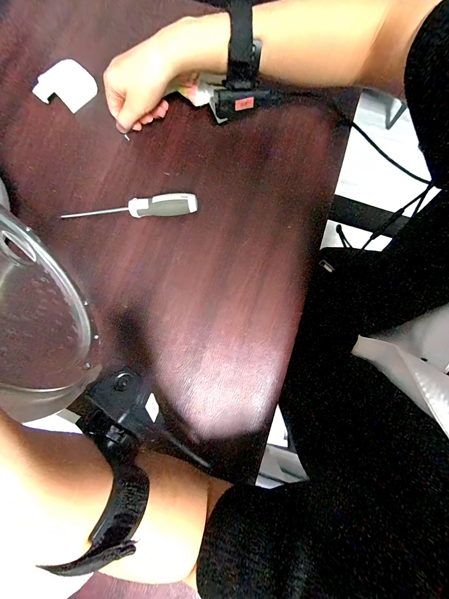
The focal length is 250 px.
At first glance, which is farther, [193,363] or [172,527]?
[193,363]

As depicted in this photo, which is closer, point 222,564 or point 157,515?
point 222,564

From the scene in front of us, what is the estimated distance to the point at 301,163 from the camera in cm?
39.9

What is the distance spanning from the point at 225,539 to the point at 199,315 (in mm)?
215

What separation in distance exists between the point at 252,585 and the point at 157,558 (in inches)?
2.88

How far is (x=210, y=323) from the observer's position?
32.6cm

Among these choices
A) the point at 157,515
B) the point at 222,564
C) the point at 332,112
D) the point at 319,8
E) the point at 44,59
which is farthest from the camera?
the point at 44,59

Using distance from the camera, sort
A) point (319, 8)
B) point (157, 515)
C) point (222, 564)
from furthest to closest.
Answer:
point (319, 8) → point (157, 515) → point (222, 564)

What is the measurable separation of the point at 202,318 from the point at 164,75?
289 millimetres

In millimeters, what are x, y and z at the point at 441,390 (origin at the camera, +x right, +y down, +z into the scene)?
(126, 53, 146)

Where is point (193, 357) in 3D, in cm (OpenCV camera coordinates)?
(-4.0, 7.4, 31.8)

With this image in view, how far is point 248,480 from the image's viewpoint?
10.40 inches

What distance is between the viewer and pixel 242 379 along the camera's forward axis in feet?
1.033

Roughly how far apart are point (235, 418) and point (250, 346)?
0.288ft

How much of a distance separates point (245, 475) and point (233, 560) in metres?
0.080

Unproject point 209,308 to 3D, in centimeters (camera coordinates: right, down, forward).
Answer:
(-2.0, 1.2, 32.9)

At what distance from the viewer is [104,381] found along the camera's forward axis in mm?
282

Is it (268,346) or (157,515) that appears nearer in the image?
(157,515)

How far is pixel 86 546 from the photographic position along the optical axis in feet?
0.402

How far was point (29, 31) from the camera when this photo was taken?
0.505 meters

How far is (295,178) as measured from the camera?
1.314ft

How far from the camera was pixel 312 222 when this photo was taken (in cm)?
38.8

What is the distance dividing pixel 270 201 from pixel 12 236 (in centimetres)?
32.5
